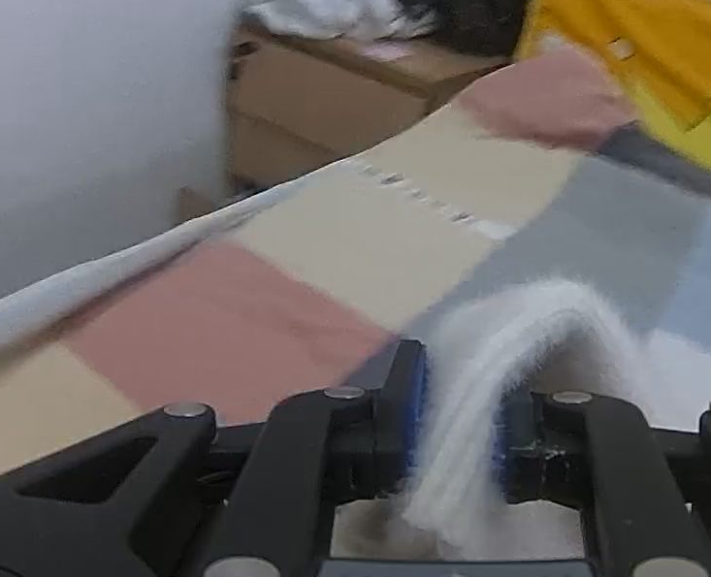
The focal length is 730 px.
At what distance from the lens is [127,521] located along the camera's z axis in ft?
0.242

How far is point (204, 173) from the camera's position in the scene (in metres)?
1.312

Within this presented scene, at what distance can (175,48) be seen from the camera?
1139mm

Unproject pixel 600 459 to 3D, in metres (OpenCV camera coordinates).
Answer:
(0.030, 0.022, 0.086)

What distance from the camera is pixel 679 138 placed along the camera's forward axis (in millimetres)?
928

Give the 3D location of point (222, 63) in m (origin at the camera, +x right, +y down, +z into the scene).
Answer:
(-0.242, -0.389, 1.229)

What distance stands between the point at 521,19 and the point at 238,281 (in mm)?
845

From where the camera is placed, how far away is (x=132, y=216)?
122.7cm

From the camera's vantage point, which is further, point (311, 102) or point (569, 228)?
point (311, 102)

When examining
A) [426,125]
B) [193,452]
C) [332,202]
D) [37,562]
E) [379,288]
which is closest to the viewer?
[37,562]

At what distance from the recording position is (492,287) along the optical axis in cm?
62.4

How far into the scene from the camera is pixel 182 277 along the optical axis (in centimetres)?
56.9

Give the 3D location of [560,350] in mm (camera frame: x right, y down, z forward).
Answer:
(45, 14, 156)

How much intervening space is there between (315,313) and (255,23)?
82.1 cm

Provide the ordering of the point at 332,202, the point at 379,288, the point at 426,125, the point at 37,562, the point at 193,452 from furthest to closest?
1. the point at 426,125
2. the point at 332,202
3. the point at 379,288
4. the point at 193,452
5. the point at 37,562

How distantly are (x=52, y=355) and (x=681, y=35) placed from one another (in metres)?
0.943

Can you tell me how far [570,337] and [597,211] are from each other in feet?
2.153

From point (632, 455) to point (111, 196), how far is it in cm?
118.6

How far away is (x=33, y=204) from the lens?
1056mm

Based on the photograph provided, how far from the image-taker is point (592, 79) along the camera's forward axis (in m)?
0.906

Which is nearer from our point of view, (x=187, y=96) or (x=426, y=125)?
(x=426, y=125)

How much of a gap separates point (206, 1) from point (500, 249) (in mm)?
749

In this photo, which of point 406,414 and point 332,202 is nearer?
point 406,414
